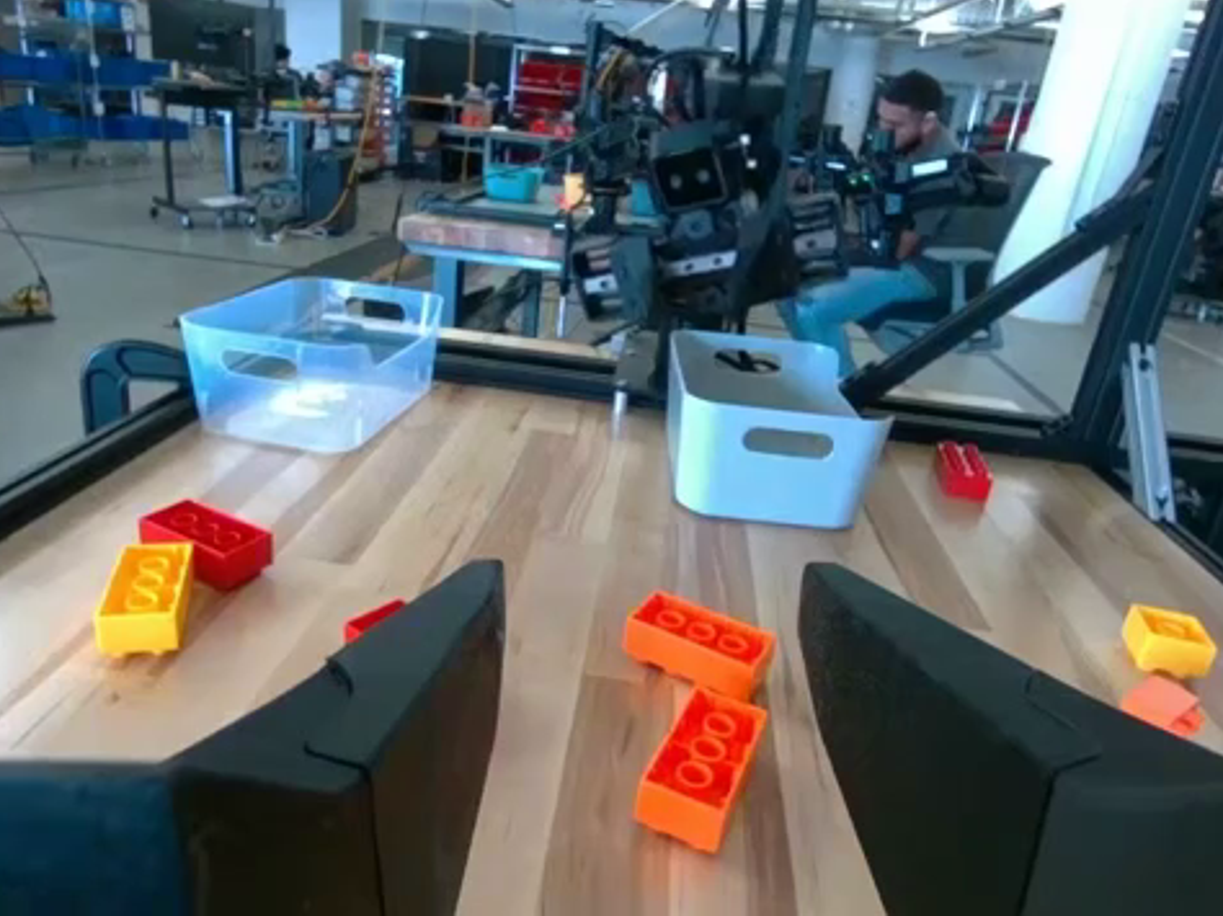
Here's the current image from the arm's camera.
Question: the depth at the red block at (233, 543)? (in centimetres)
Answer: ~42.6 centimetres

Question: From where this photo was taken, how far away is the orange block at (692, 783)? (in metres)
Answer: ~0.312 metres

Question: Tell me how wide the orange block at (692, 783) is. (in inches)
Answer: ~1.3 inches

